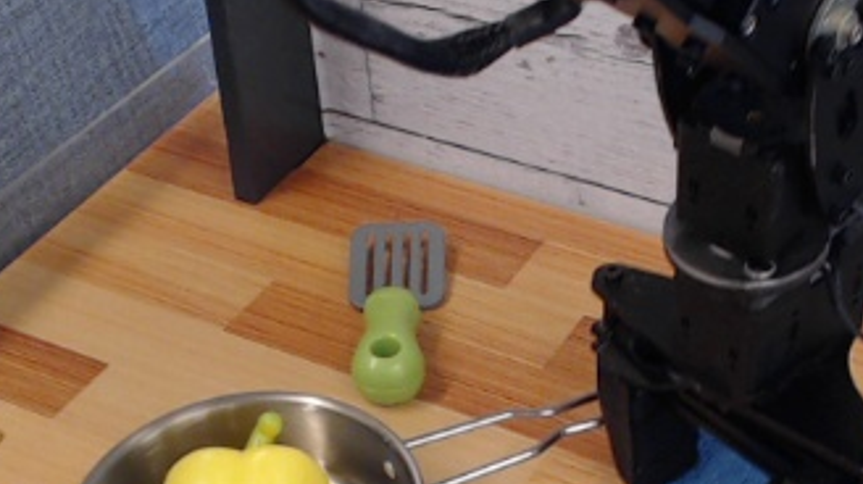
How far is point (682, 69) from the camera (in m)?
0.361
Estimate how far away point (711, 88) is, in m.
0.362
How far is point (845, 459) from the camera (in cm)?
39.3
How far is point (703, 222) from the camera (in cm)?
37.3
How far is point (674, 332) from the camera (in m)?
0.410
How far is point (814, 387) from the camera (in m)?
0.408
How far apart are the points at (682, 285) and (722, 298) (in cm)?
1.4
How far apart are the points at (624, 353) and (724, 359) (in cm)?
4.7
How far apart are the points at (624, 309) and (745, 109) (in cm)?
8.6
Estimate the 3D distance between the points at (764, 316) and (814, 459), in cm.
4.5
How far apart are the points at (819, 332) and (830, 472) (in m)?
0.036
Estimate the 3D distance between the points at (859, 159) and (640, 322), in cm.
8.7
